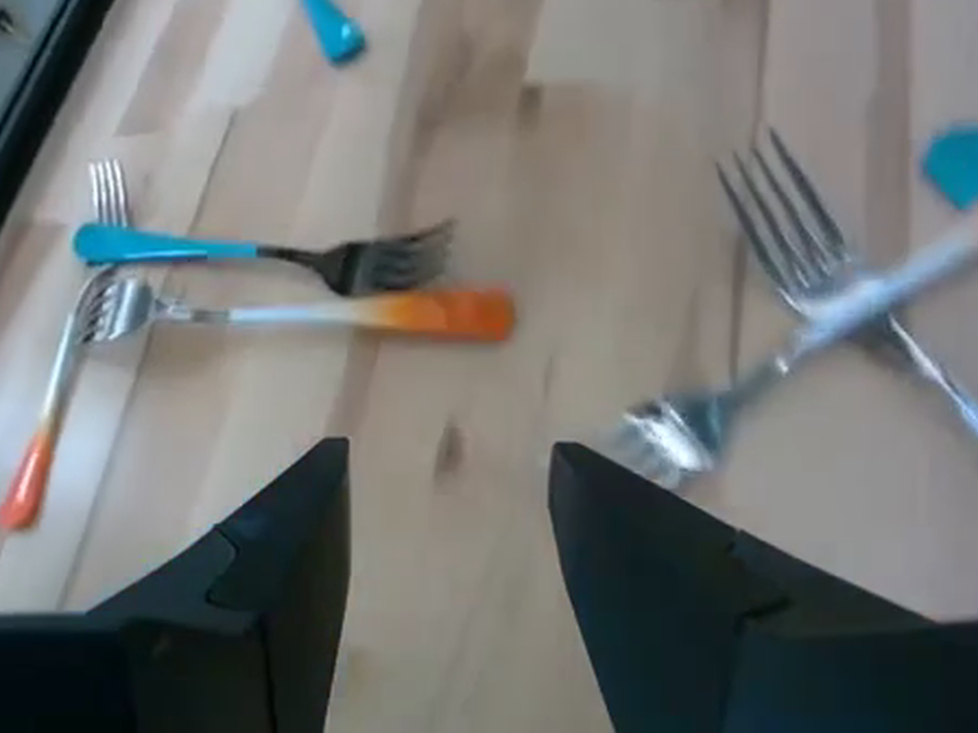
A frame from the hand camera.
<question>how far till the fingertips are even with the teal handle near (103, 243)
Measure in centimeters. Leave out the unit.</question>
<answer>23.3</answer>
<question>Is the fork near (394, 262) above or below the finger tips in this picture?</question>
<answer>above</answer>
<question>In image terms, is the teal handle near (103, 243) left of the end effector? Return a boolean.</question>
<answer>true</answer>
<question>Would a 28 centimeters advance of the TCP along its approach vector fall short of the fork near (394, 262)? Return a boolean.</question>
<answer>false</answer>
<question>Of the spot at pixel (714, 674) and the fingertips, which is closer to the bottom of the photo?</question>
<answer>the spot at pixel (714, 674)</answer>
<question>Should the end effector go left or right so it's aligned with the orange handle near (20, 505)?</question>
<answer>left</answer>
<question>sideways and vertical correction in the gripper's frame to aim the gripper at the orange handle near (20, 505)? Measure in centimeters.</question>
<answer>left 16.4, then down 10.6</answer>
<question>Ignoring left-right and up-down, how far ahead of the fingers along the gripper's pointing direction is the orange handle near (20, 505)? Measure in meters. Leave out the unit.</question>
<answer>0.155</answer>
